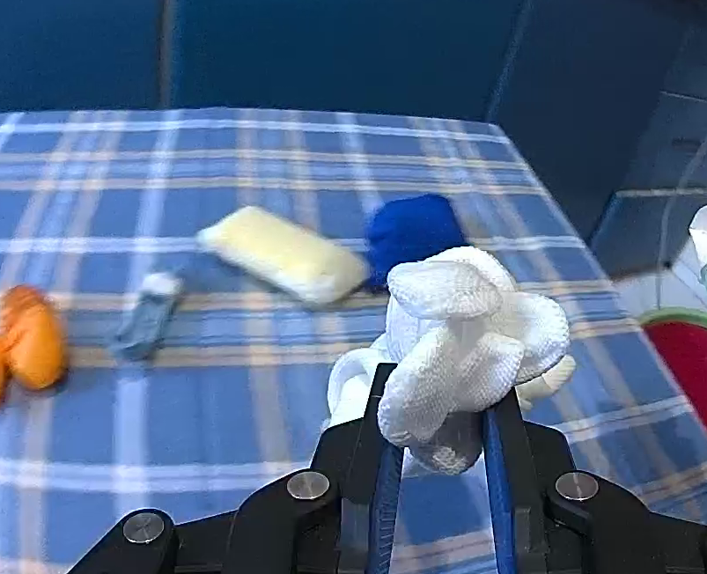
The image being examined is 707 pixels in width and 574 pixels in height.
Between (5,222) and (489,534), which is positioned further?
(5,222)

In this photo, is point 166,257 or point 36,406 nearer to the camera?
point 36,406

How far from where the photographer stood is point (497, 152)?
0.466 m

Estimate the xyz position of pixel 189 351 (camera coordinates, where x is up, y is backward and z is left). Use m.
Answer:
(-0.033, -0.268, 0.084)

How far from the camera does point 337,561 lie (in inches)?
2.82

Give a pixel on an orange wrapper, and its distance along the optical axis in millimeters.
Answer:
[12, 347], 228 millimeters

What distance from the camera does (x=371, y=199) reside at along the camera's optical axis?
38.6 cm

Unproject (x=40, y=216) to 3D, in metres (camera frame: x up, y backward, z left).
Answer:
(0.041, -0.320, 0.212)

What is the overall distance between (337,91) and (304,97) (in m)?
0.045

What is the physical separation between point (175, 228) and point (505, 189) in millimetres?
257

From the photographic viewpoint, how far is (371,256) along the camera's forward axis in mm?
312

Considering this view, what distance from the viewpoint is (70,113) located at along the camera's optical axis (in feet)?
1.365

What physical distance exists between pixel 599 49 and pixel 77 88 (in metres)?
0.757

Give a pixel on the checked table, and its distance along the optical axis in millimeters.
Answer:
(21,518), 186 millimeters

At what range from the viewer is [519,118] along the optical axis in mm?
794

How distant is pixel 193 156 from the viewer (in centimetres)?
39.4

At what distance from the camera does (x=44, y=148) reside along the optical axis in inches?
14.71

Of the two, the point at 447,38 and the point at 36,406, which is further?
the point at 447,38

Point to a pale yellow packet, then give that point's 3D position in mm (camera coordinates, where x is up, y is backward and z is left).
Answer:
(285, 254), at (17, -298, 38)

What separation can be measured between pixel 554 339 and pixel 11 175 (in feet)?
1.297
